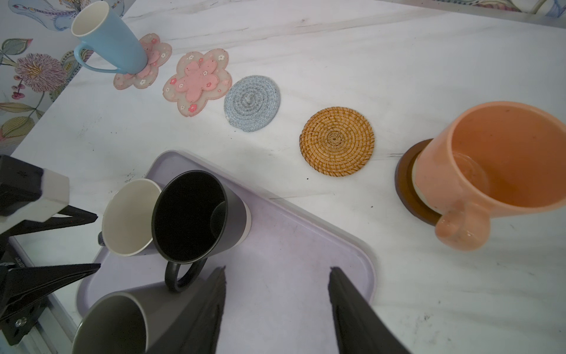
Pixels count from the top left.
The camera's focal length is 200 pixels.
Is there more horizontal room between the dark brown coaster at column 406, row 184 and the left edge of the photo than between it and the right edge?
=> yes
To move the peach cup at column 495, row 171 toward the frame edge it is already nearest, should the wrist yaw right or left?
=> left
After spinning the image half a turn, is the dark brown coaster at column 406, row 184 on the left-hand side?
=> yes
